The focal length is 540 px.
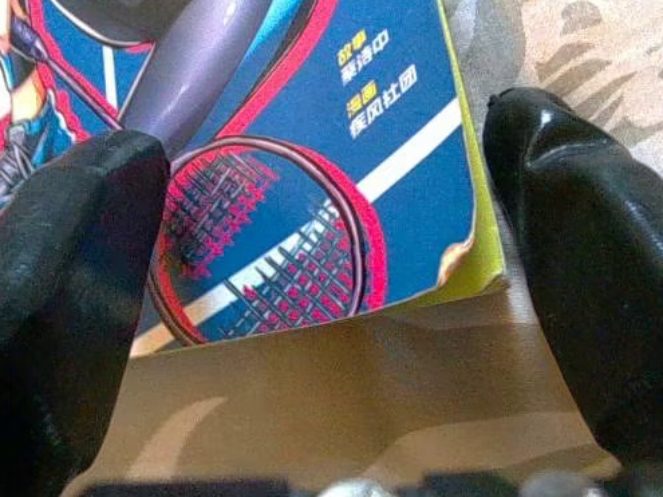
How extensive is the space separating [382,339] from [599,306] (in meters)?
0.043

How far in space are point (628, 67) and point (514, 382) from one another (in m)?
0.057

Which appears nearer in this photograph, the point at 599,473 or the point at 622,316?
the point at 622,316

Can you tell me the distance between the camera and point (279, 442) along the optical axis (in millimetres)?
113

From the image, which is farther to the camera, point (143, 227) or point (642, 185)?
point (143, 227)

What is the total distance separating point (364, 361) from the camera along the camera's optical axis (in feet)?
0.339

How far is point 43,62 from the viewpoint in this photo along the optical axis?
121 mm

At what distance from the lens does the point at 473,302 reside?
9.6 centimetres

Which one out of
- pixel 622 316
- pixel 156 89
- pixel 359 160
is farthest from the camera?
pixel 156 89

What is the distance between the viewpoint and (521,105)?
0.285ft

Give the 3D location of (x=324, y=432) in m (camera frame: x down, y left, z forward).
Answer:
(0.037, 0.002, 0.110)

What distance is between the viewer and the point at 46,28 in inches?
4.79

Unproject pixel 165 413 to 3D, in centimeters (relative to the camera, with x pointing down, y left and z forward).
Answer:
(3.6, 3.6, 11.8)

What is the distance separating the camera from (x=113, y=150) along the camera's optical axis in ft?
0.252

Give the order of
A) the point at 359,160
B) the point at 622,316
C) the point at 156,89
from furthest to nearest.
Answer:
the point at 156,89
the point at 359,160
the point at 622,316

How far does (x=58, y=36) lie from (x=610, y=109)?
11.7 centimetres

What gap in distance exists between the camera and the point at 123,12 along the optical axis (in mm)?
114

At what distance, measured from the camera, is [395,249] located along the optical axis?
0.081 meters

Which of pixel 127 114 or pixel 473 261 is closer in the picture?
pixel 473 261

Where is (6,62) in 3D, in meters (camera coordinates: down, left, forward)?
(-0.045, 0.079, 0.126)

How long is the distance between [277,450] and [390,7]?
0.089 m

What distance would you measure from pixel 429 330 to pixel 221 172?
48 mm
